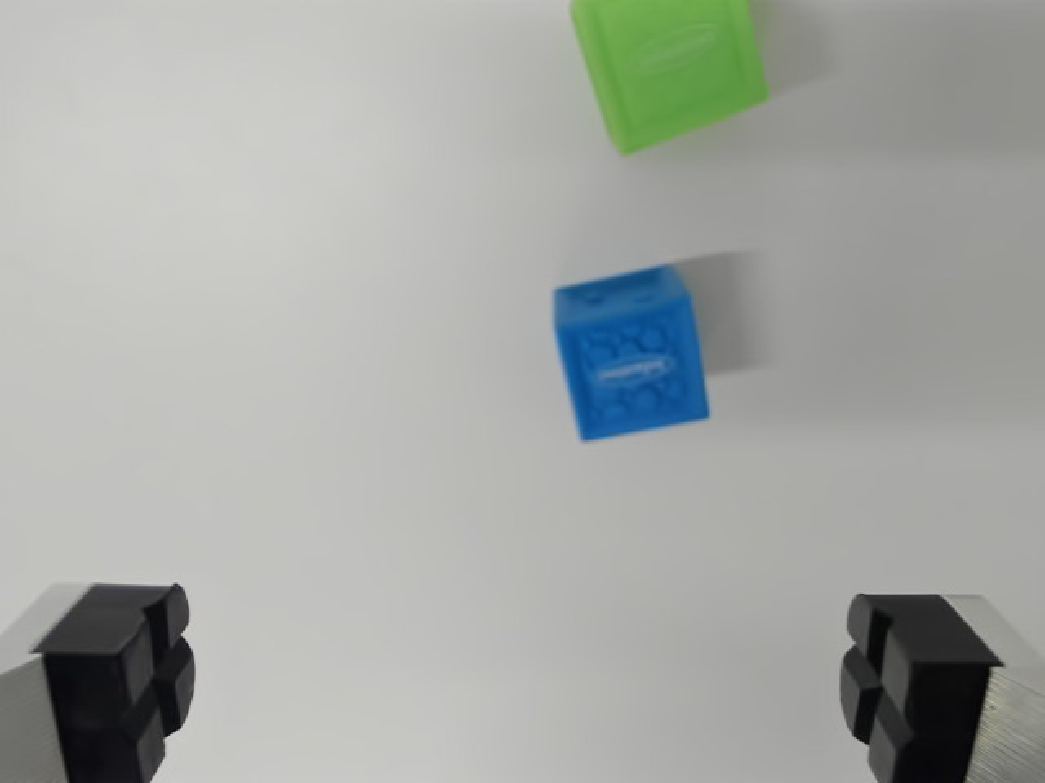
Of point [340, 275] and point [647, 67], point [340, 275] is lower.
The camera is 357 millimetres above the work surface.
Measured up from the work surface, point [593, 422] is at 51 millimetres.
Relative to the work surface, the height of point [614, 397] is 49 millimetres.
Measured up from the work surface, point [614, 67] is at 52 millimetres.
